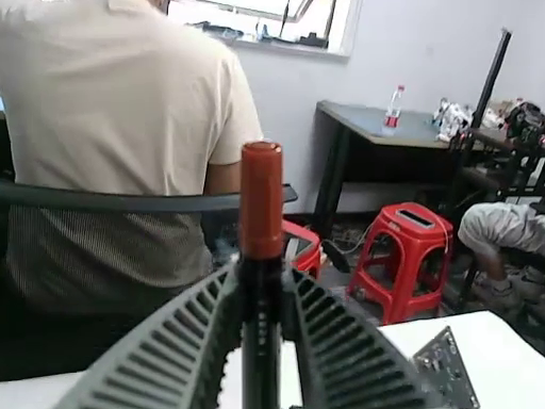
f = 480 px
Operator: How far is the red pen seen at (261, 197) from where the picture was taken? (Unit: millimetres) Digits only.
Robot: 109
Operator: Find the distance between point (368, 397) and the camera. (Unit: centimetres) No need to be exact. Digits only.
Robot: 9
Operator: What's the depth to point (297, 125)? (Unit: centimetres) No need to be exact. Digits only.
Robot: 241
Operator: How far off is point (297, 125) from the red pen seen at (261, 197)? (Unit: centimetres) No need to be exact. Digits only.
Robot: 234
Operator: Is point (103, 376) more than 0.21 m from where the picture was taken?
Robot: nope
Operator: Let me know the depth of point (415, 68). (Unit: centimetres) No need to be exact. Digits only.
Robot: 245
